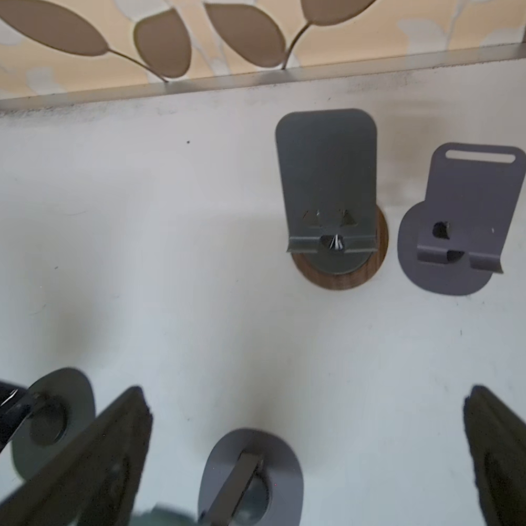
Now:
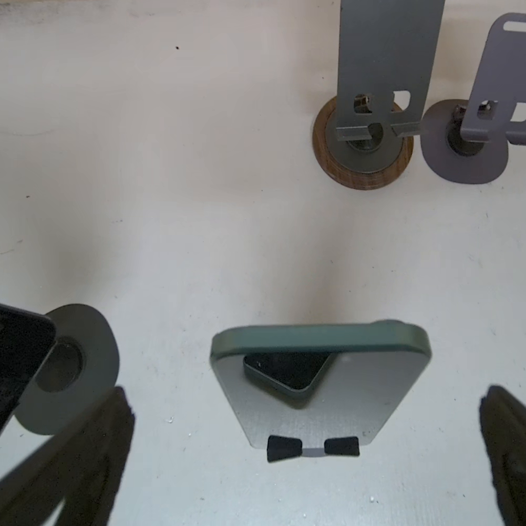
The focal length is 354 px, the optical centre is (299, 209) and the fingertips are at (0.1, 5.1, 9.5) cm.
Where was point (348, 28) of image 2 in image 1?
[286, 156]
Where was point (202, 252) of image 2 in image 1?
[176, 334]
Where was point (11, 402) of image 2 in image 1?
out of view
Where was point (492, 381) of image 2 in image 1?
out of view
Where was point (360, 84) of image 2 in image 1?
[305, 202]
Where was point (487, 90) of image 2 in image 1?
[439, 212]
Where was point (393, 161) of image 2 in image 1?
[363, 264]
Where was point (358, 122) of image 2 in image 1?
[310, 233]
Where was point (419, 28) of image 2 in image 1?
[354, 156]
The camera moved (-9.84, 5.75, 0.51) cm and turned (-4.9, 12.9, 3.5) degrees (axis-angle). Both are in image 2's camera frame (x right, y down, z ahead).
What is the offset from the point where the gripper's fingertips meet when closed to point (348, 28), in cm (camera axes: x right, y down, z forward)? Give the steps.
In image 1: (286, 156)
Lens distortion: small
With the camera's turn undone = (286, 156) rotated by (4.9, -12.9, -3.5) degrees = (199, 125)
Disparity in x = 199 − 348 = -149 px
Pixels from centre = 199 − 299 = -100 px
Depth = (focal length × move right − pixels from centre × move ahead) / disparity = (354 × (-9.84) − (-100) × 0.51) / (-149) = (-3483.36 − (-51)) / (-149) = -3432.36 / (-149) = 23.0 cm
Right of the camera ≈ 3.2 cm
Down from the camera ≈ -11.0 cm
Offset = (right, down, depth) − fingertips = (3.2, -11.0, 23.0) − (0.1, 5.1, 9.5) = (3.1, -16.1, 13.5) cm
Between the fingers? no
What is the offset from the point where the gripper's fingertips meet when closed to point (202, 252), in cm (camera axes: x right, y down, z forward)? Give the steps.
In image 1: (176, 334)
Lens distortion: small
With the camera's turn undone = (176, 334) rotated by (4.9, -12.9, -3.5) degrees = (91, 323)
Disparity in x = 91 − 202 = -111 px
Pixels from centre = 91 − 299 = -208 px
Depth = (focal length × move right − pixels from centre × move ahead) / disparity = (354 × (-9.84) − (-208) × 0.51) / (-111) = (-3483.36 − (-106.08)) / (-111) = -3377.28 / (-111) = 30.4 cm
Right of the camera ≈ -8.4 cm
Down from the camera ≈ 3.5 cm
Offset = (right, down, depth) − fingertips = (-8.4, 3.5, 30.4) − (0.1, 5.1, 9.5) = (-8.5, -1.6, 20.9) cm
Between the fingers? no
